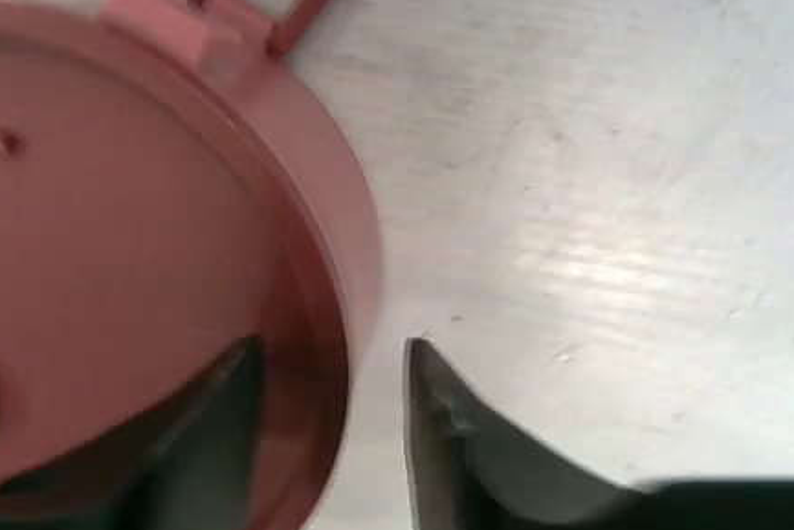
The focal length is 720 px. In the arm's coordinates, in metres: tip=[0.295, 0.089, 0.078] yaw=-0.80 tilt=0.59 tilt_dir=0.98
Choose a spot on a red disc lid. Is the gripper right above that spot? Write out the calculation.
Red disc lid: at (22, 209)
Spot straight below the gripper: (333, 354)
Error right in the picture ~ -0.066 m
Error up in the picture ~ 0.028 m
Picture right, in the arm's axes = (cos(yaw), sin(yaw)) = (cos(-0.80), sin(-0.80)) = (0.697, -0.717)
Picture up, in the arm's axes = (-sin(yaw), cos(yaw)) = (0.717, 0.697)
Move = error right * picture right + error up * picture up = -0.066 * (0.697, -0.717) + 0.028 * (0.717, 0.697) = (-0.026, 0.067) m
Target = tip + move = (0.295, 0.089) + (-0.026, 0.067) = (0.269, 0.156) m
Distance to move = sqrt((-0.026)**2 + 0.067**2) = 0.072 m
Lined up (within 0.02 m)? 0.072 >= 0.02, so no
